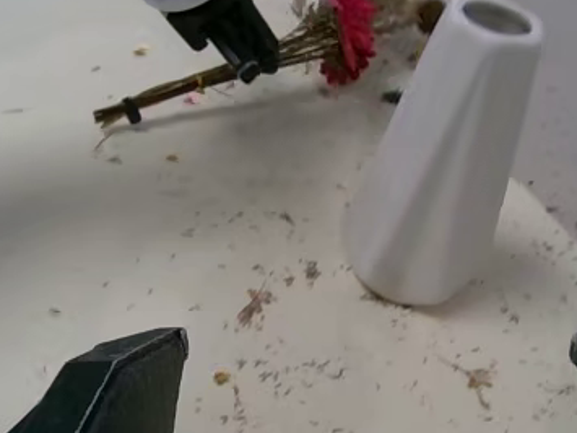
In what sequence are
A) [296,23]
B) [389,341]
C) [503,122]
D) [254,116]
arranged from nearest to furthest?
[503,122] < [389,341] < [254,116] < [296,23]

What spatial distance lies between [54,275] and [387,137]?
0.17 metres

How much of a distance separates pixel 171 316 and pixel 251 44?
0.17 meters

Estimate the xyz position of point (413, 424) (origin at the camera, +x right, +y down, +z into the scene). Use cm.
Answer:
(5.7, 9.3, 27.9)

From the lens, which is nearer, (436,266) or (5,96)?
(436,266)

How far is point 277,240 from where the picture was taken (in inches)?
13.82

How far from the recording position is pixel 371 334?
0.31m

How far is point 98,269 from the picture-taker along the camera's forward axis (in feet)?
1.04

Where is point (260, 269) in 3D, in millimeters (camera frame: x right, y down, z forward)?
(-14, 28, 334)

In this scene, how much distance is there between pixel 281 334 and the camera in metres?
0.30

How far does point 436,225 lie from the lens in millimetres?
290

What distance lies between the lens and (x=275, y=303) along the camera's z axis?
318 mm

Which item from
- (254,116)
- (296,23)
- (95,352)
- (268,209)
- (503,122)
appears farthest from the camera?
(296,23)

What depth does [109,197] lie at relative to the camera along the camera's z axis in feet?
1.17

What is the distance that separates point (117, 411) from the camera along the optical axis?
7.3 cm

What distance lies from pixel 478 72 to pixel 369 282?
0.390 feet

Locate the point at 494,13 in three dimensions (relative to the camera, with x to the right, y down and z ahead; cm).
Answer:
(8.5, -8.3, 26.7)

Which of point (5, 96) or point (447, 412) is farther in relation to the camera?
point (5, 96)

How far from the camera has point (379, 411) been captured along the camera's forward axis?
28.2 cm

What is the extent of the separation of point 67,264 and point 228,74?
17.3 centimetres

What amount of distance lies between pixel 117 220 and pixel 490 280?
0.20 meters

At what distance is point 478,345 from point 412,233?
0.239 feet

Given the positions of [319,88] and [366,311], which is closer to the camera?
[366,311]
